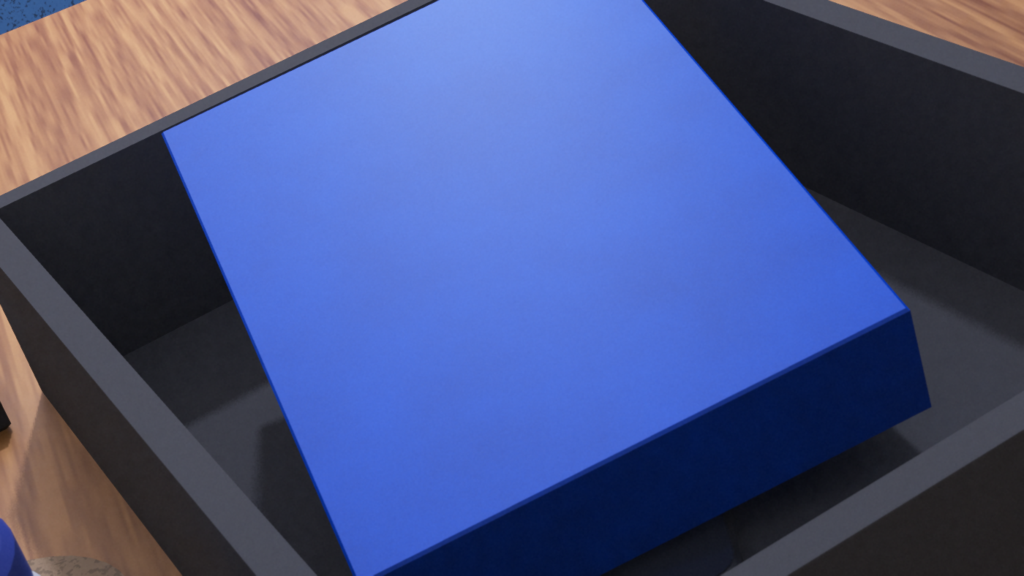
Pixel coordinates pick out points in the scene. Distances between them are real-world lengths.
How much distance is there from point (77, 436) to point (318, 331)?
161 millimetres

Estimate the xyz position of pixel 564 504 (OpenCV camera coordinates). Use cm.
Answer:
(1.3, 5.4, 51.3)

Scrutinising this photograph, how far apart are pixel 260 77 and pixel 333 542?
0.672 ft

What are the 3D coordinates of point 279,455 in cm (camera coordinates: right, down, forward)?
(-7.4, 5.3, 65.1)

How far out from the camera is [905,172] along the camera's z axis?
63.8 cm

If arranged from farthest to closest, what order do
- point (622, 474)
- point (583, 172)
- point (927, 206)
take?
point (927, 206) > point (583, 172) > point (622, 474)

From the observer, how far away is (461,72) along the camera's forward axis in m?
0.643

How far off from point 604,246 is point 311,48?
21.8 centimetres

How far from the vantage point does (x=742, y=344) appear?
1.720 ft

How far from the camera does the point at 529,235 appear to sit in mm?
578

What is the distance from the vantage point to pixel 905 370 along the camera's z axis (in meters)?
0.529

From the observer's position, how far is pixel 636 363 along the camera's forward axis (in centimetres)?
53.0

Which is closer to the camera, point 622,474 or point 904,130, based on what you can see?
point 622,474

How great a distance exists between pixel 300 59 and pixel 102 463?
16.7 centimetres

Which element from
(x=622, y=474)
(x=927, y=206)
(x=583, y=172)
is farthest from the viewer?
(x=927, y=206)

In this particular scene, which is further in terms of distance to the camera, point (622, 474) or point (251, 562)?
point (622, 474)

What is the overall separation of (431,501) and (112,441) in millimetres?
135

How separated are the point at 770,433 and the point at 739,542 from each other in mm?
38

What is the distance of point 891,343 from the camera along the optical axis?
0.522 m

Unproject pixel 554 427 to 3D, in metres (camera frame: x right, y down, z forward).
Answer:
(0.011, 0.036, 0.522)

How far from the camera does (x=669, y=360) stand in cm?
52.7

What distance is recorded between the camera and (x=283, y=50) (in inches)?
38.00
